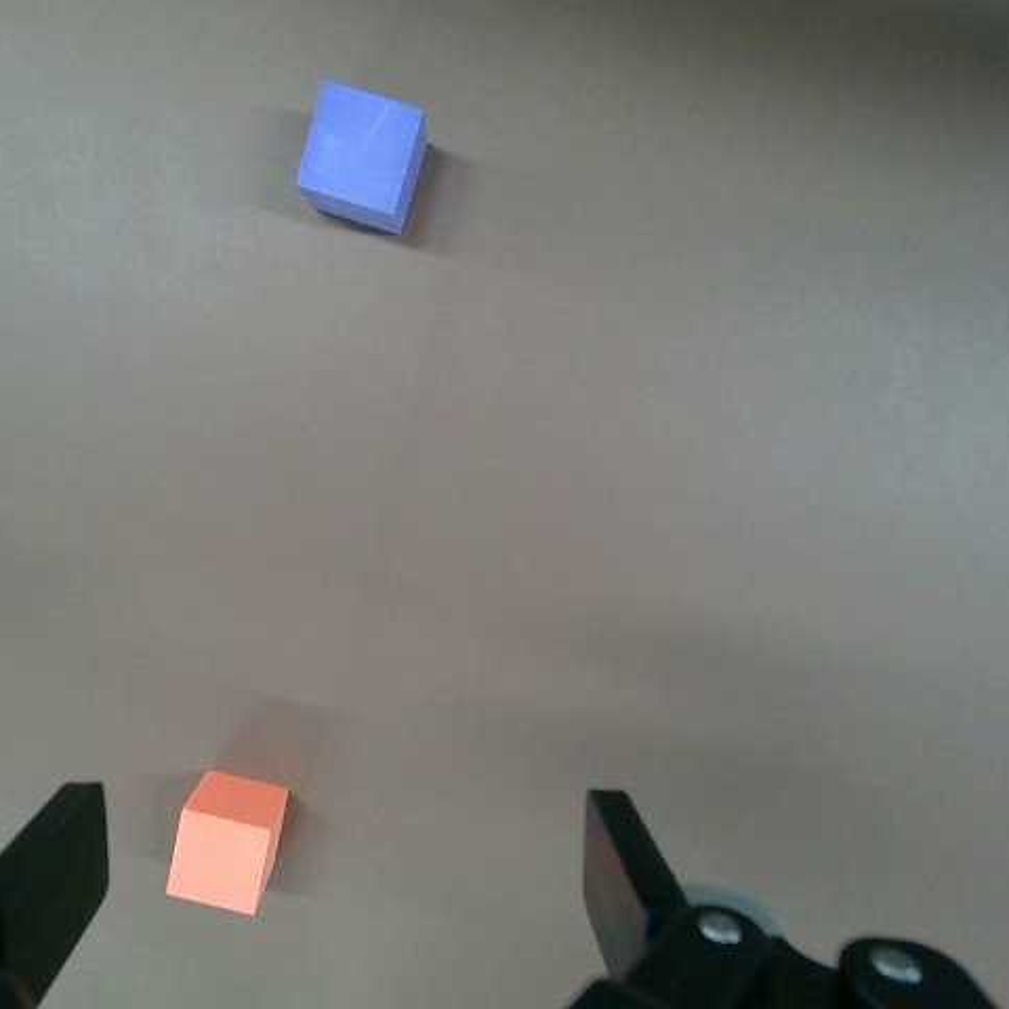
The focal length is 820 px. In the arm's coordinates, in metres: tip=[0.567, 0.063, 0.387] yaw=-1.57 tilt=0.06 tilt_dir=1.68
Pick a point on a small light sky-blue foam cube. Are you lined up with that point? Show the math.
Small light sky-blue foam cube: at (366, 137)
Spot straight below the gripper: (418, 526)
Gap right in the picture ≈ -0.024 m
Gap up in the picture ≈ 0.231 m
Picture right, in the arm's axes = (cos(yaw), sin(yaw)) = (cos(-1.57), sin(-1.57)) = (0.001, -1.000)
Picture up, in the arm's axes = (-sin(yaw), cos(yaw)) = (1.000, 0.001)
Move = gap right * picture right + gap up * picture up = -0.024 * (0.001, -1.000) + 0.231 * (1.000, 0.001) = (0.231, 0.024) m
Goal = tip + move = (0.567, 0.063) + (0.231, 0.024) = (0.798, 0.087) m
Length of the move = sqrt(0.231^2 + 0.024^2) = 0.232 m
Lined up (within 0.02 m)? 0.232 >= 0.02, so no
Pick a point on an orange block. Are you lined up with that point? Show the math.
Orange block: at (230, 820)
Spot straight below the gripper: (418, 526)
Gap right in the picture ≈ -0.124 m
Gap up in the picture ≈ -0.187 m
Picture right, in the arm's axes = (cos(yaw), sin(yaw)) = (cos(-1.57), sin(-1.57)) = (0.001, -1.000)
Picture up, in the arm's axes = (-sin(yaw), cos(yaw)) = (1.000, 0.001)
Move = gap right * picture right + gap up * picture up = -0.124 * (0.001, -1.000) + (-0.187) * (1.000, 0.001) = (-0.187, 0.124) m
Goal = tip + move = (0.567, 0.063) + (-0.187, 0.124) = (0.380, 0.187) m
Length of the move = sqrt((-0.187)^2 + 0.124^2) = 0.224 m
Lined up (within 0.02 m)? 0.224 >= 0.02, so no
